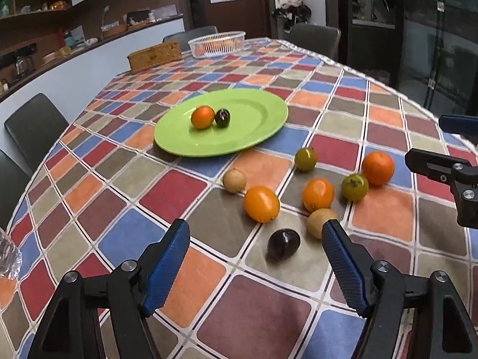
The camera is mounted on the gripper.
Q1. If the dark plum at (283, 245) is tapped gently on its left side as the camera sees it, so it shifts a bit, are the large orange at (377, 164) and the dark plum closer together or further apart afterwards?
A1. closer together

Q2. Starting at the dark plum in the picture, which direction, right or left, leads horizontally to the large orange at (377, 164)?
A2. right

